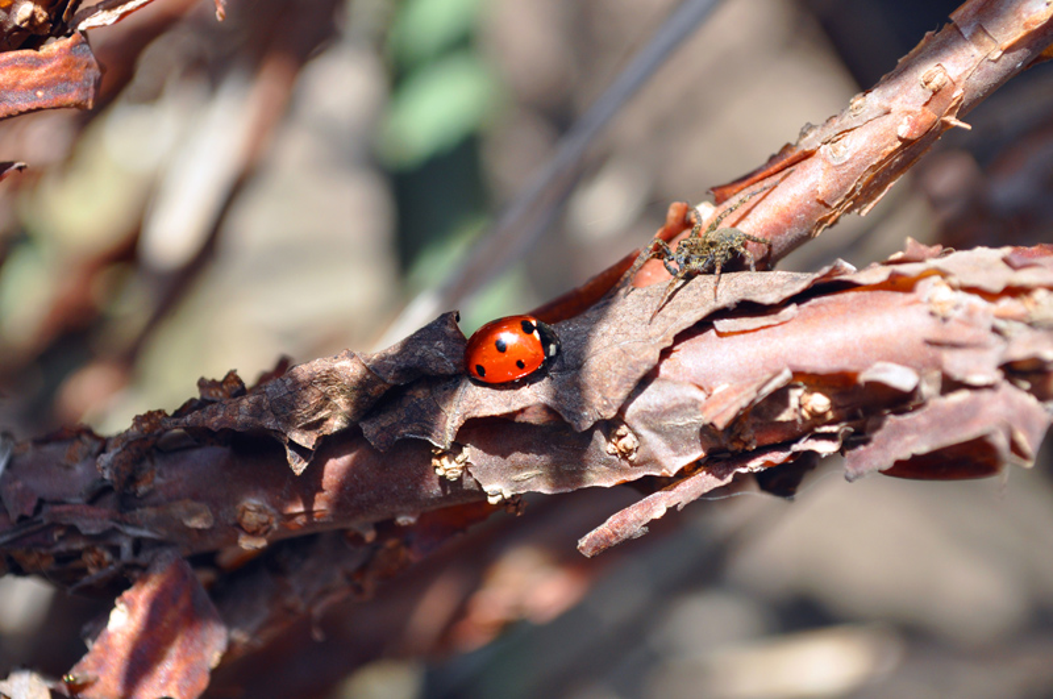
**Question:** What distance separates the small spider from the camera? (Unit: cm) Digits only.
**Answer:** 7

